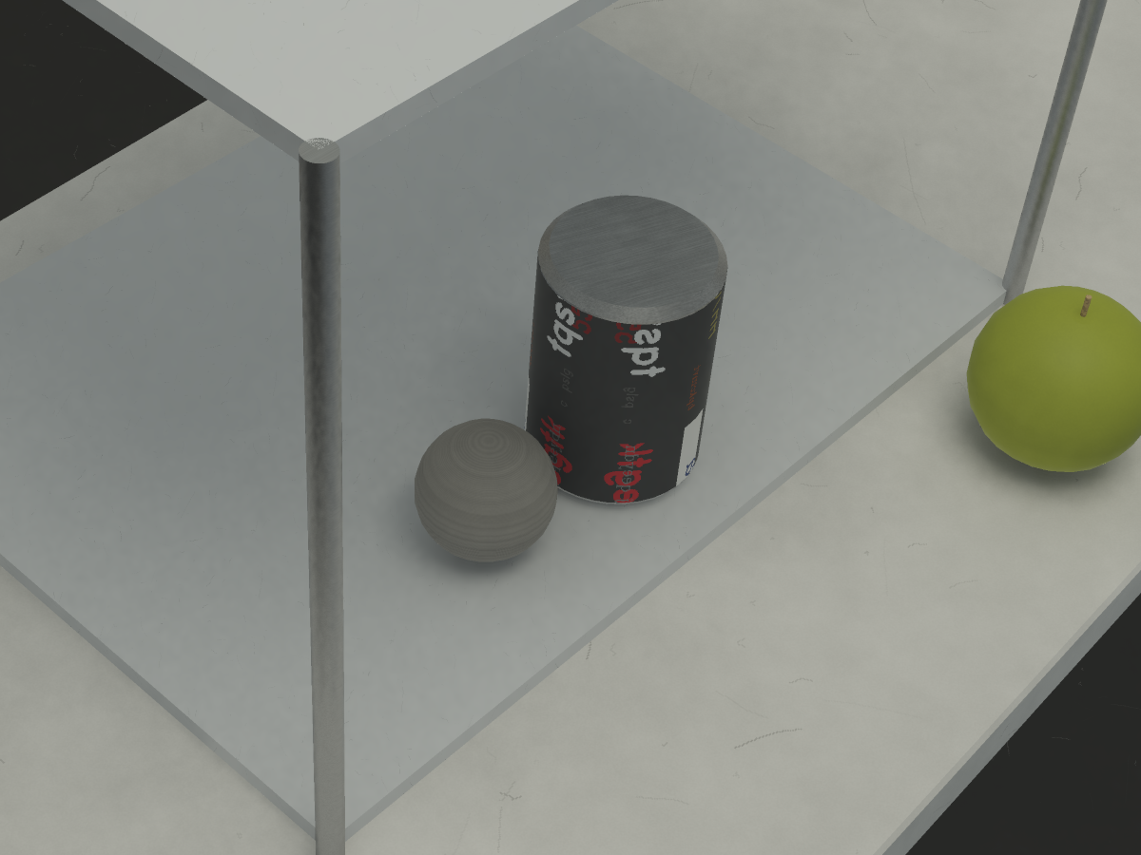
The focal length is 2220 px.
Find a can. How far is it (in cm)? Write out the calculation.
Location: (624, 346)
Endpoints: (598, 501), (641, 196)
Size in pixels = sqrt((641 - 598)^2 + (501 - 196)^2) = 308 px
Real size: about 12.6 cm
Depth = focal length * real size / size in pixels = 2220 * 12.6 / 308 = 90.8 cm
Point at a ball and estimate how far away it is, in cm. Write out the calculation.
Location: (485, 490)
Endpoints: (415, 490), (557, 490)
Size in pixels = 557 - 415 = 142 px
Real size: about 5.5 cm
Depth = focal length * real size / size in pixels = 2220 * 5.5 / 142 = 86.0 cm
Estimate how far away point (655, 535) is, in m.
0.907
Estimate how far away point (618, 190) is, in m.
1.059
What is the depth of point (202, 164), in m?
1.064
